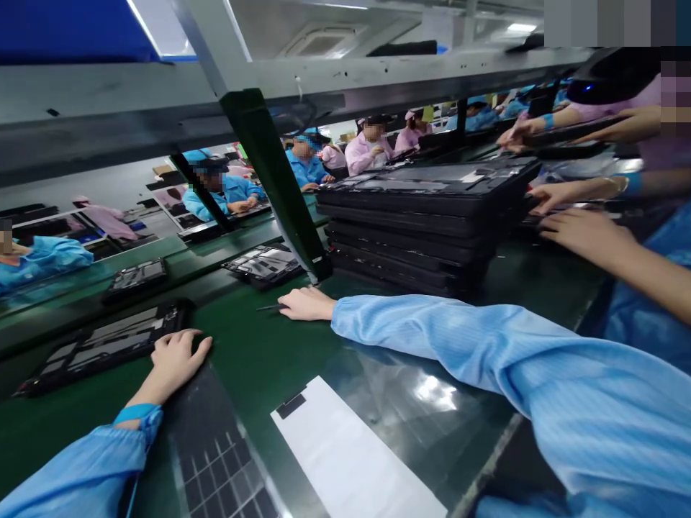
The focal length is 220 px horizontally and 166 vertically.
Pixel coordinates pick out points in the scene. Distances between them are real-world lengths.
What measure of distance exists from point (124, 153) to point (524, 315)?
1095 mm

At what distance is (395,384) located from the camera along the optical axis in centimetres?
26.5

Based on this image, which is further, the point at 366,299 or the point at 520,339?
the point at 366,299

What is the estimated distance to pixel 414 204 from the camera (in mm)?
253

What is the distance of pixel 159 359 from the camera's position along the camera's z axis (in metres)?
0.314

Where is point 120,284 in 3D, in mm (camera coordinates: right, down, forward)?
(-709, 107, 638)

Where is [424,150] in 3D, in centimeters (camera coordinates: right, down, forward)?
(60.4, -111.2, 180.0)

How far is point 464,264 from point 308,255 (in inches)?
10.12

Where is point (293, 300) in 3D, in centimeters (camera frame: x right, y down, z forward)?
(-9.1, 9.5, 37.9)

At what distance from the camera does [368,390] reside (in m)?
0.260

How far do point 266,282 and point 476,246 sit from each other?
1.348 feet

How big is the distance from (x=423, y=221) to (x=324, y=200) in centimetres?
16.3

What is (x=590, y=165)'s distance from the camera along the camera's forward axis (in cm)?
78.6

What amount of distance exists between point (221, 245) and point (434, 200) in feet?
3.100

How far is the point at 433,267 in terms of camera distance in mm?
304

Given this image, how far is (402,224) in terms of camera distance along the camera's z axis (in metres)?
0.282

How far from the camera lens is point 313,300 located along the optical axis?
1.230 feet

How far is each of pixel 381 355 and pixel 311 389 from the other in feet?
0.346

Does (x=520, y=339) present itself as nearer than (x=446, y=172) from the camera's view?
Yes

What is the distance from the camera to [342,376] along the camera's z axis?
0.914ft
